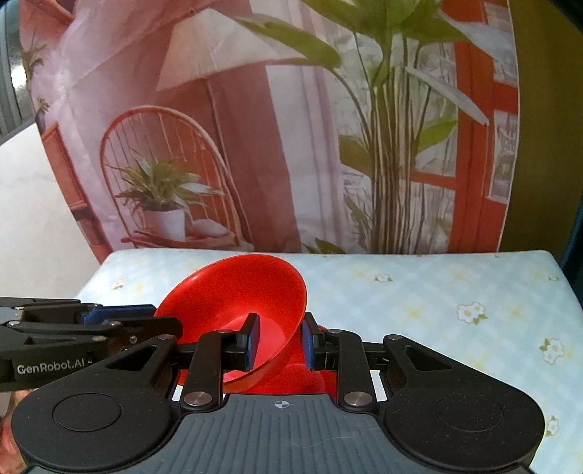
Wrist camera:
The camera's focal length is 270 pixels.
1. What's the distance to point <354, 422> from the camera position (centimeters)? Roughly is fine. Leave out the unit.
5
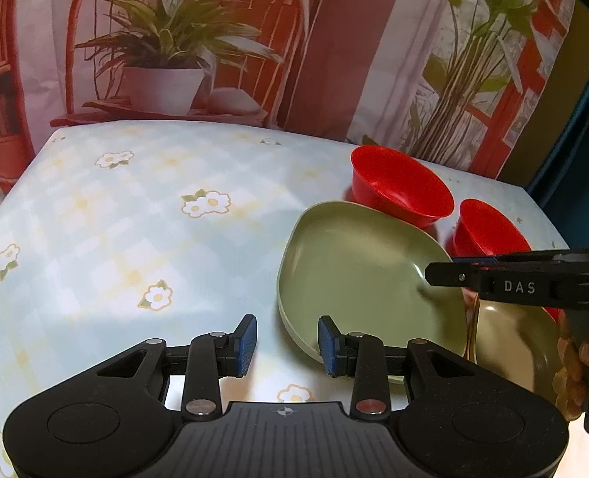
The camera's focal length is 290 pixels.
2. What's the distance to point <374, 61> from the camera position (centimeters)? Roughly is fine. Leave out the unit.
40
